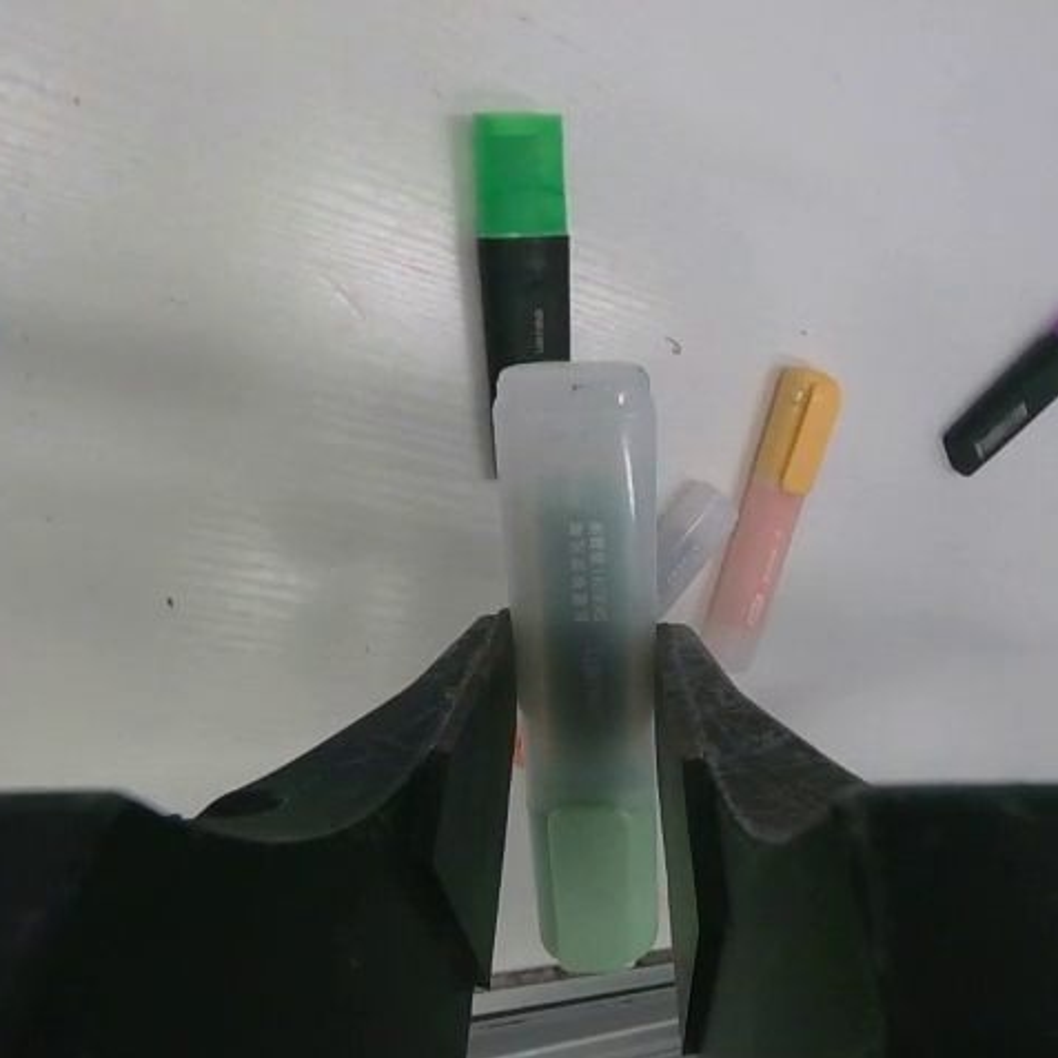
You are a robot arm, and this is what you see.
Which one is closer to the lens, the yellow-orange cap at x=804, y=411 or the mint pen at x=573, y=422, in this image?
the mint pen
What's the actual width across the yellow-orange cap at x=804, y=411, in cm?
2.3 centimeters
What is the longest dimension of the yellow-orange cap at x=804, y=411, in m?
0.043 meters
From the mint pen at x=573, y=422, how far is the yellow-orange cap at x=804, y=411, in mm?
204 millimeters
